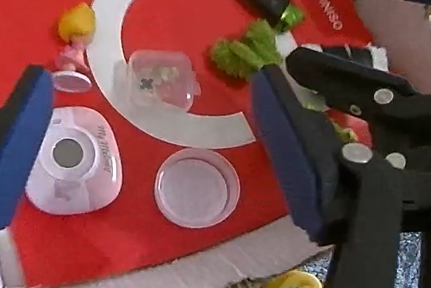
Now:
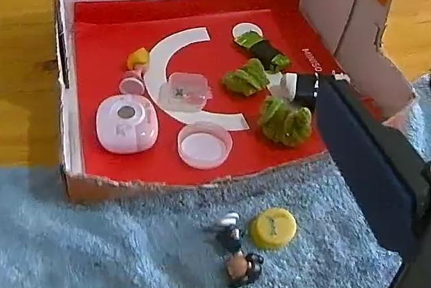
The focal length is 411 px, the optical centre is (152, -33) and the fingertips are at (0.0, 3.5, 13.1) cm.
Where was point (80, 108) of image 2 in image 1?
out of view
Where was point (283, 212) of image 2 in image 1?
[308, 278]
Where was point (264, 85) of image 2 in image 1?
[274, 63]
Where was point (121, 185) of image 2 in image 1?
out of view
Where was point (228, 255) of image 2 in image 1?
out of view
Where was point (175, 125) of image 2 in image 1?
[146, 146]
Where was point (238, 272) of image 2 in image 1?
out of view
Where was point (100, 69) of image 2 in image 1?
[18, 33]
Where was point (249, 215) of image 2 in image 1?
[263, 282]
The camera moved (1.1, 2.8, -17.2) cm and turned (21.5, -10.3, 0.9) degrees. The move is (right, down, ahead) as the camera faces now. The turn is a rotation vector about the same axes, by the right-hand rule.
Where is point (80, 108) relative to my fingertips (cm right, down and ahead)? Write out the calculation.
In image 1: out of view, so can't triangulate
Depth by eye ≈ 33.7 cm
Right of the camera ≈ -6.2 cm
Down from the camera ≈ 12.1 cm
From the fingertips = (right, down, depth) - fingertips = (-6.2, 12.1, 33.7) - (0.0, 3.5, 13.1) = (-6.2, 8.6, 20.6) cm
Is that point where the fingertips would close? no
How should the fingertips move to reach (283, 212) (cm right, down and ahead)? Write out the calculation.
In image 1: (308, 278)
Lens distortion: too large to triangulate
Depth by eye ≈ 24.4 cm
Right of the camera ≈ 9.3 cm
Down from the camera ≈ 17.4 cm
From the fingertips = (right, down, depth) - fingertips = (9.3, 17.4, 24.4) - (0.0, 3.5, 13.1) = (9.3, 13.9, 11.3) cm
Is that point where the fingertips would close? no
